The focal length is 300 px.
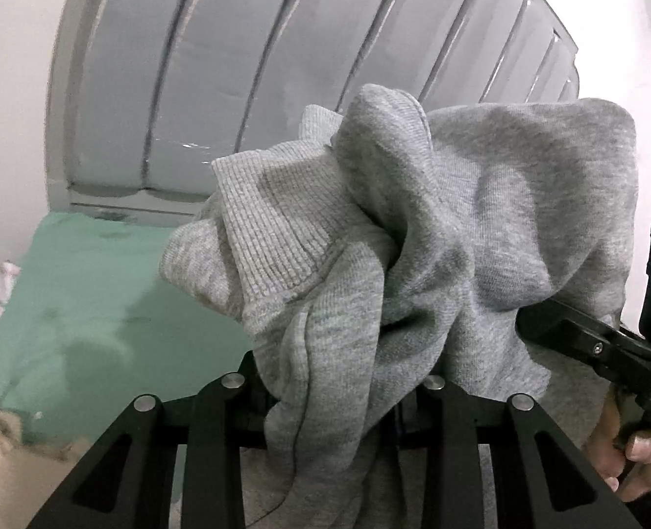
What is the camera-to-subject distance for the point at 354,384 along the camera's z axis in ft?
0.224

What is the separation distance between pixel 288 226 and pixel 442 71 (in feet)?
2.013

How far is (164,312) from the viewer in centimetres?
37.3

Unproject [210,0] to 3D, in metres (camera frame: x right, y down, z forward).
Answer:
(-0.176, -0.382, 0.288)

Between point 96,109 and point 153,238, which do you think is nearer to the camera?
point 96,109

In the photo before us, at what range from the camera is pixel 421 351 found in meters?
0.078

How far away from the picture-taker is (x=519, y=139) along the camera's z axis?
11.0 cm

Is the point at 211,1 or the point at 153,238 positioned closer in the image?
the point at 211,1

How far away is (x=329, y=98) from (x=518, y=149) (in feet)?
1.446

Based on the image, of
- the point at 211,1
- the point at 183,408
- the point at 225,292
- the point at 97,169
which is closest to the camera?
the point at 183,408

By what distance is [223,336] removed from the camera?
0.385 metres

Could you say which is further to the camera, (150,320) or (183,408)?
(150,320)

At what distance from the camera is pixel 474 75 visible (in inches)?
20.53

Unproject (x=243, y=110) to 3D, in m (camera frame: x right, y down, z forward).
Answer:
(-0.136, -0.249, 0.433)

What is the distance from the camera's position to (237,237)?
0.091 metres

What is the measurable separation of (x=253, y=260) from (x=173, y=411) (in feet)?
0.166

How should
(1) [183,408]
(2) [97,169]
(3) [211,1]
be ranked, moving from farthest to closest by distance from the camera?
(2) [97,169] → (3) [211,1] → (1) [183,408]

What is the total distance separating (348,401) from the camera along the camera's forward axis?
6.8 centimetres

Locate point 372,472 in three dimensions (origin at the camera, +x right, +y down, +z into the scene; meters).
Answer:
(0.014, 0.068, 0.080)

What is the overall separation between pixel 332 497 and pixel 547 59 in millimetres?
1016

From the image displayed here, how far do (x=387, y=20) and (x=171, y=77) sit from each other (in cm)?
38.2

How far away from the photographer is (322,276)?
0.281 ft

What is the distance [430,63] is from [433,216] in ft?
1.940
